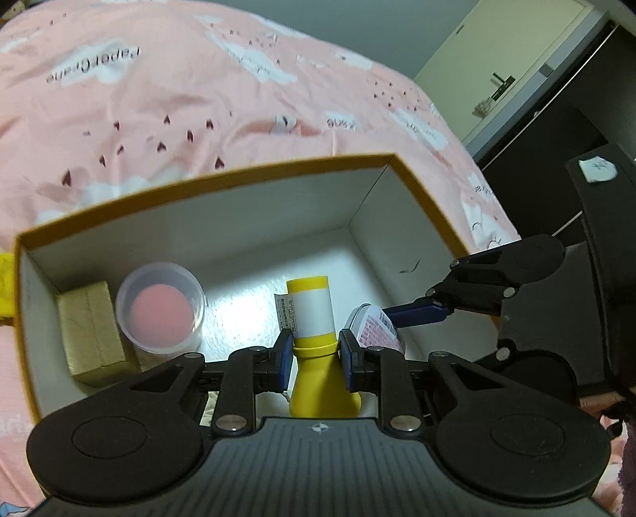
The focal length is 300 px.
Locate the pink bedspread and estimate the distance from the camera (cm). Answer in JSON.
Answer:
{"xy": [159, 100], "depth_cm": 31.3}

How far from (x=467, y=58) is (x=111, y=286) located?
2.54 metres

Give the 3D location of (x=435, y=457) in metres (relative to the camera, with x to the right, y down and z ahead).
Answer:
(0.023, 0.038, 0.047)

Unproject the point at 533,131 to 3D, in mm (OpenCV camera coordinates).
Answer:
(1442, -906, 1463)

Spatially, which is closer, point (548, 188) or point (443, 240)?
point (443, 240)

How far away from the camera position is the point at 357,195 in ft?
0.90

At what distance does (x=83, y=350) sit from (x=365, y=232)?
270 mm

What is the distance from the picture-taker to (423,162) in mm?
360

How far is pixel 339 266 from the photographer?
301 millimetres

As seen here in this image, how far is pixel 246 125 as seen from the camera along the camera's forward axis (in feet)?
0.98

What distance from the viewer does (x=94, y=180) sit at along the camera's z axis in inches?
7.79

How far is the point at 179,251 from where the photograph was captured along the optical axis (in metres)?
0.20

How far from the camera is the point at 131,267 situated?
0.592 ft

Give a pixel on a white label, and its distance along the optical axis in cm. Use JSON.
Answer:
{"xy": [311, 308], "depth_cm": 14.1}

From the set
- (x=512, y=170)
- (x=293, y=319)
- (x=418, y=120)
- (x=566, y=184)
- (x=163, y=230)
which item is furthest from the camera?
(x=512, y=170)

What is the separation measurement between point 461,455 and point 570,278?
0.12 metres

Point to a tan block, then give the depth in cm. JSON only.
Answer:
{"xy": [90, 328], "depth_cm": 14.0}

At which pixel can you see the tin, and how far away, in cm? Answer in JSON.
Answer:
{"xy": [374, 326], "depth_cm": 18.6}

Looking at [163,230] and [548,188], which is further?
[548,188]

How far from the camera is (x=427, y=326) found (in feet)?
0.86

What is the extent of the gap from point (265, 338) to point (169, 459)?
0.20 m
